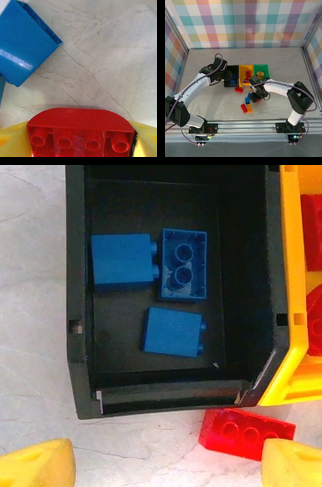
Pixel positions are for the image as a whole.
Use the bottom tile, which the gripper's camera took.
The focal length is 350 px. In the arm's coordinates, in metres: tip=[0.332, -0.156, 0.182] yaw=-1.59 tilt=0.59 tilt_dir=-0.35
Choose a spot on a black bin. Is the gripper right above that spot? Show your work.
Black bin: pixel (87, 291)
Spot straight below the gripper: (124, 403)
Offset right in the image ≈ -0.023 m
Offset up in the image ≈ 0.065 m
Image right, in the arm's axes = (cos(yaw), sin(yaw)) = (cos(-1.59), sin(-1.59)) = (-0.019, -1.000)
Image up, in the arm's axes = (-sin(yaw), cos(yaw)) = (1.000, -0.019)
Move = offset right · image right + offset up · image up = -0.023 · (-0.019, -1.000) + 0.065 · (1.000, -0.019) = (0.065, 0.022) m
Goal = tip + move = (0.332, -0.156) + (0.065, 0.022) = (0.397, -0.134) m
Distance to move = √(0.065² + 0.022²) = 0.069 m
Lined up (within 0.02 m)? 0.069 ≥ 0.02, so no
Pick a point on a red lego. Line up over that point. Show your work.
Red lego: pixel (245, 431)
Spot straight below the gripper: (124, 403)
Offset right in the image ≈ 0.088 m
Offset up in the image ≈ -0.024 m
Image right, in the arm's axes = (cos(yaw), sin(yaw)) = (cos(-1.59), sin(-1.59)) = (-0.019, -1.000)
Image up, in the arm's axes = (-sin(yaw), cos(yaw)) = (1.000, -0.019)
Move = offset right · image right + offset up · image up = 0.088 · (-0.019, -1.000) + (-0.024) · (1.000, -0.019) = (-0.026, -0.088) m
Goal = tip + move = (0.332, -0.156) + (-0.026, -0.088) = (0.306, -0.244) m
Distance to move = √((-0.026)² + (-0.088)²) = 0.092 m
Already lined up (within 0.02 m)? 0.092 ≥ 0.02, so no
